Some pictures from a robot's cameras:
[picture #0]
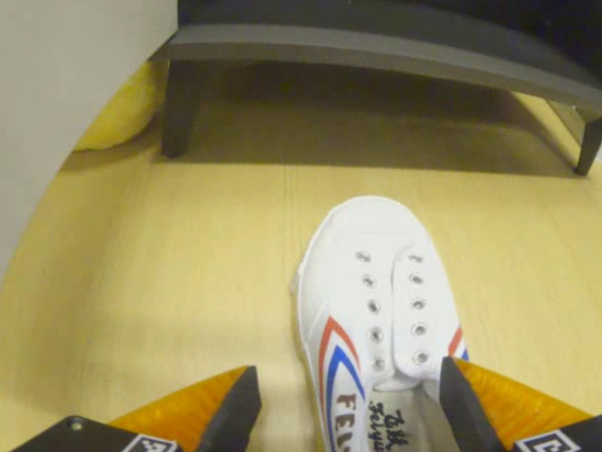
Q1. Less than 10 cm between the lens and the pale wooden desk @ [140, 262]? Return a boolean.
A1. false

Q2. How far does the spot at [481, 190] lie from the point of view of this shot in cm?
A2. 30.3

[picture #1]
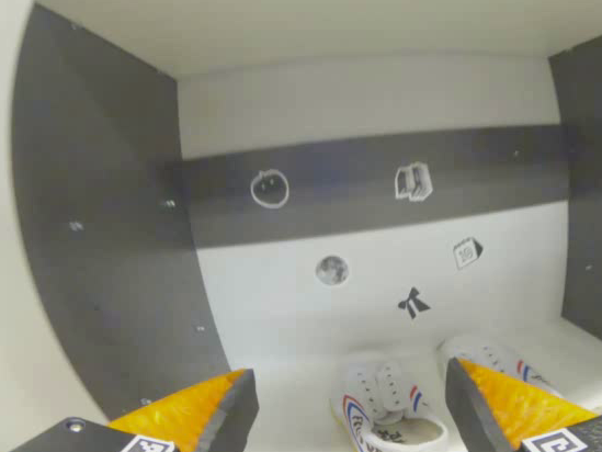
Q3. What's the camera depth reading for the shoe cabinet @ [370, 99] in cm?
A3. 29.6

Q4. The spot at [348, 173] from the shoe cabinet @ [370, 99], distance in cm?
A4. 8.2

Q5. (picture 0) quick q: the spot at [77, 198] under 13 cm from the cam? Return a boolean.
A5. false

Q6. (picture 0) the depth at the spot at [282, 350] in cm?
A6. 20.1

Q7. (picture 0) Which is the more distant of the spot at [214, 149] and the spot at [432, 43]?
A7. spot at [214, 149]

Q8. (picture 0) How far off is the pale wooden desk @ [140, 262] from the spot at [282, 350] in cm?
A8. 12.1

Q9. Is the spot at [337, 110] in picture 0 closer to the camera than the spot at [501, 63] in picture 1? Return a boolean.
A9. false

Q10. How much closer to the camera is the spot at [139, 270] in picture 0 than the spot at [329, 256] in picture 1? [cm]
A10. 10.0

